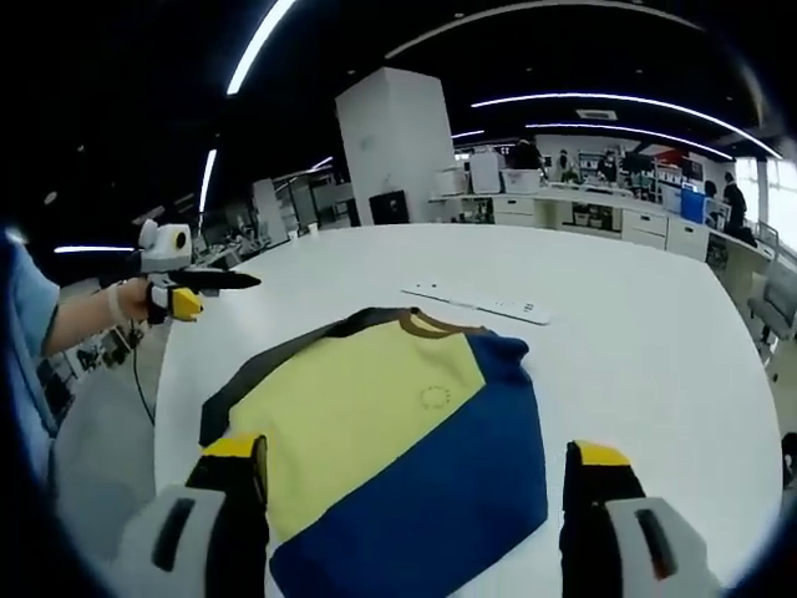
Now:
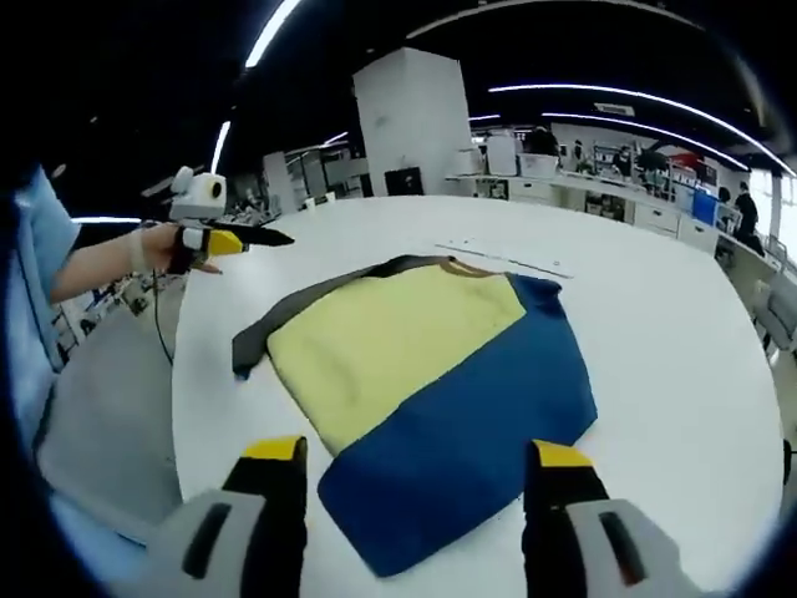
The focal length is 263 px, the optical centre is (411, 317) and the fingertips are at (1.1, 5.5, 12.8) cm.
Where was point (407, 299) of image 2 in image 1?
[361, 367]
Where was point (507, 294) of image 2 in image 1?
[466, 360]
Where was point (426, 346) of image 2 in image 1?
[372, 430]
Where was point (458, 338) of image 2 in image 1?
[407, 419]
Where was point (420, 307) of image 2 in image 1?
[372, 378]
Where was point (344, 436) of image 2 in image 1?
[286, 527]
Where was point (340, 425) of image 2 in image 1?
[284, 514]
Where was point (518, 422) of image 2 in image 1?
[466, 524]
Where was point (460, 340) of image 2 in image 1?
[408, 422]
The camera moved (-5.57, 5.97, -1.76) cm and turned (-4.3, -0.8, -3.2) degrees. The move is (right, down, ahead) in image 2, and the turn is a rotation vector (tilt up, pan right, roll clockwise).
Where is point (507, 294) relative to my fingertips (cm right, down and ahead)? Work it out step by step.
Match in image 1: (466, 360)
Lens distortion: small
With the camera's turn undone = (466, 360) rotated by (4.3, 0.8, 3.2) degrees = (467, 343)
Shift in y = 343 - 294 = 49 px
Pixels from centre = 343 - 317 = 26 px
Depth = (focal length * move down - pixels from centre * move ahead) / shift = (263 * 5.97 - 26 * (-1.76)) / 49 = (1570.11 - (-45.76)) / 49 = 1615.87 / 49 = 33.0 cm
Right of the camera ≈ 12.6 cm
Down from the camera ≈ -3.1 cm
From the fingertips = (right, down, depth) - fingertips = (12.6, -3.1, 33.0) - (1.1, 5.5, 12.8) = (11.5, -8.6, 20.2) cm
Between the fingers? no
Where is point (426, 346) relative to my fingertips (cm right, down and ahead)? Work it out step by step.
Match in image 1: (372, 430)
Lens distortion: too large to triangulate
Depth by eye ≈ 26.4 cm
Right of the camera = (x - centre x) * depth / focal length = (426 - 411) * 26.4 / 263 = 1.5 cm
Down from the camera = (y - centre y) * depth / focal length = (346 - 317) * 26.4 / 263 = 2.9 cm
From the fingertips = (right, down, depth) - fingertips = (1.5, 2.9, 26.4) - (1.1, 5.5, 12.8) = (0.4, -2.6, 13.6) cm
Between the fingers? no
